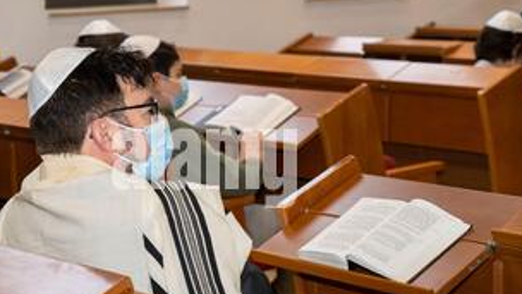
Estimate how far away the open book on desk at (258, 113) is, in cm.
441.6
